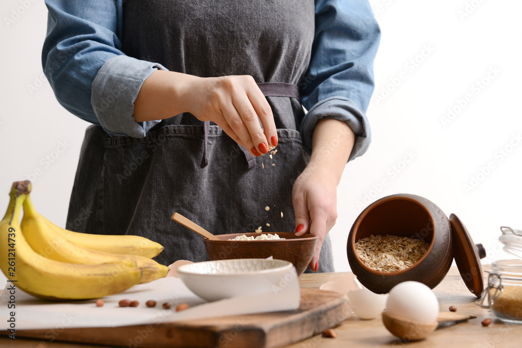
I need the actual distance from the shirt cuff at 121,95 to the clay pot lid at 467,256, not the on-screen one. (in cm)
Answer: Approximately 52.2 centimeters
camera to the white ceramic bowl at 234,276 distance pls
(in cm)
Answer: Approximately 59.6 centimeters
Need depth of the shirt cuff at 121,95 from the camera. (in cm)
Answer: Approximately 89.8 centimeters
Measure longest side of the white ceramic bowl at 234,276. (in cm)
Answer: Approximately 11.1 centimeters
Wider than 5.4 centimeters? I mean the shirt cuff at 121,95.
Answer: Yes
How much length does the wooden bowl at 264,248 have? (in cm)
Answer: Approximately 13.3 centimeters
